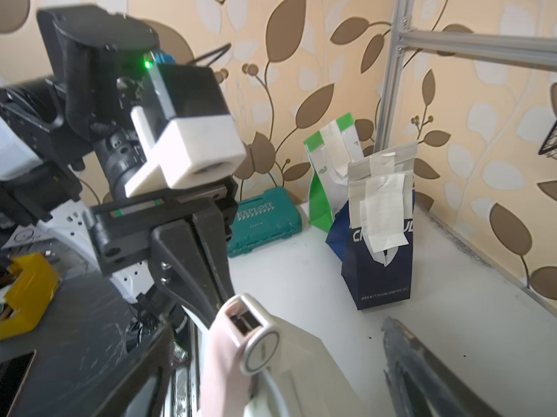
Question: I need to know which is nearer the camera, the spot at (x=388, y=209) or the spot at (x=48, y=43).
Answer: the spot at (x=48, y=43)

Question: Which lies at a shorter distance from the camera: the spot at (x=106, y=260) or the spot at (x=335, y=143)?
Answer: the spot at (x=106, y=260)

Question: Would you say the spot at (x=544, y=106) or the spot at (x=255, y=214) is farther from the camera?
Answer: the spot at (x=255, y=214)

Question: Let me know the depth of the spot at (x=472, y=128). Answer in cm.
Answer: 55.5 cm

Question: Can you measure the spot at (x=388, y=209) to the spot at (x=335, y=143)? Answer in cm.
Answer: 25.1 cm

